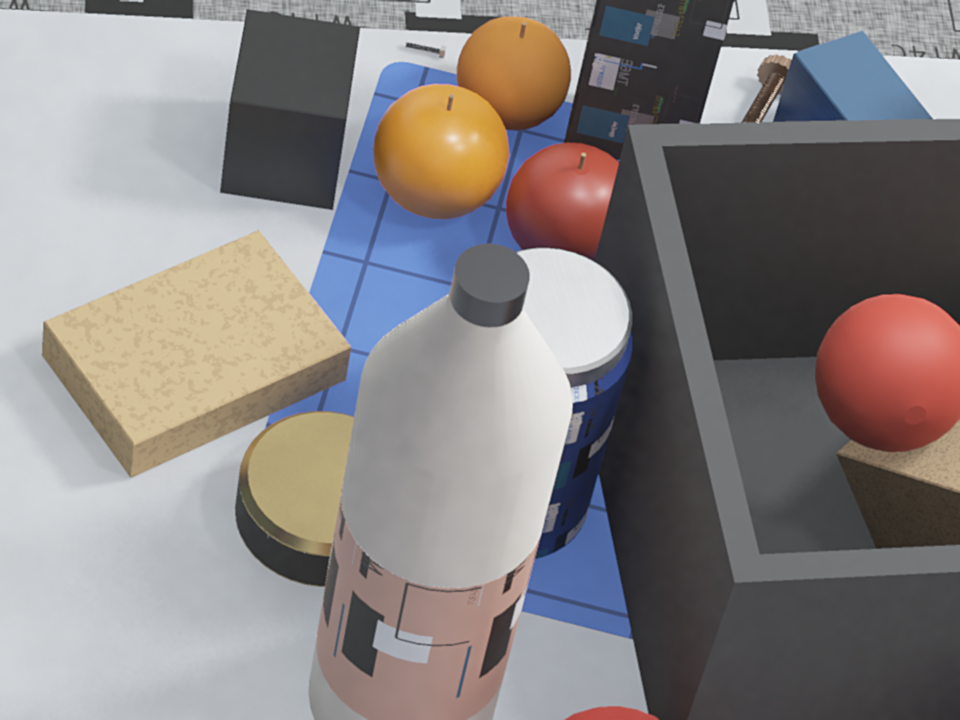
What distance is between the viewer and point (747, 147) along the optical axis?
1528 mm

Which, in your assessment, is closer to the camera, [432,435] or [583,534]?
[432,435]

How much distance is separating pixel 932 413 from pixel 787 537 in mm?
128

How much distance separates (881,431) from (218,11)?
1.292m

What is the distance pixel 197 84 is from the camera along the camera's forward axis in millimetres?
1734

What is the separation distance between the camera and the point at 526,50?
1.704m

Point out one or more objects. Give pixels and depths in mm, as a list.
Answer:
- bolt (770, 87): 1767 mm

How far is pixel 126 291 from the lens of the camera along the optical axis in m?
1.602

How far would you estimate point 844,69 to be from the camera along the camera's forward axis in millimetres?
1712

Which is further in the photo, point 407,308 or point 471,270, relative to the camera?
point 407,308

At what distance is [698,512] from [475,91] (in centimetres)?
37.0

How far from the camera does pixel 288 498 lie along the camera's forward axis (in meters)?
1.530

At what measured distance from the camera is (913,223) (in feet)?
5.225

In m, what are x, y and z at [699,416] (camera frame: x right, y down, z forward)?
(0.096, 0.025, 1.421)

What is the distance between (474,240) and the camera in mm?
1691

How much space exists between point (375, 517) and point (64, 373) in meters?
0.295

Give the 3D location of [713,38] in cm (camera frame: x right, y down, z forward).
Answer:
(11.7, -16.1, 161.5)

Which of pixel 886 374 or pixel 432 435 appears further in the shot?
pixel 886 374
